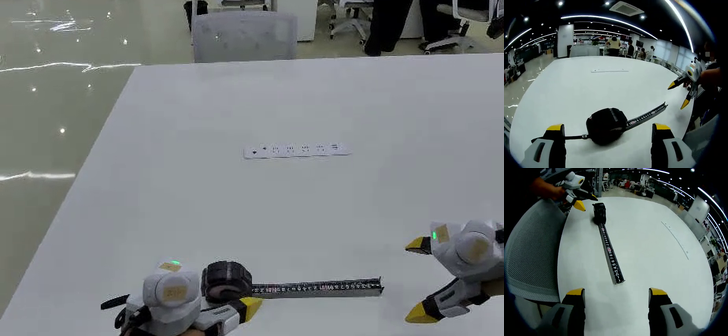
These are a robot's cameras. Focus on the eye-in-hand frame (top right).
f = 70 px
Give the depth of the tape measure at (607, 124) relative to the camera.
Roughly 4.7 inches
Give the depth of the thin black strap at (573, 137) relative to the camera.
Roughly 5.6 inches
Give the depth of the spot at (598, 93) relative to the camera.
Roughly 11.6 inches
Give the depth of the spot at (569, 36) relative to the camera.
Roughly 135.4 inches
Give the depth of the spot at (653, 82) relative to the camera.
Roughly 17.6 inches
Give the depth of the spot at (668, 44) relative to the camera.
Roughly 151.5 inches
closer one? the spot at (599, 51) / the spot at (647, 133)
The spot at (647, 133)
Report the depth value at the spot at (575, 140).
Roughly 5.3 inches
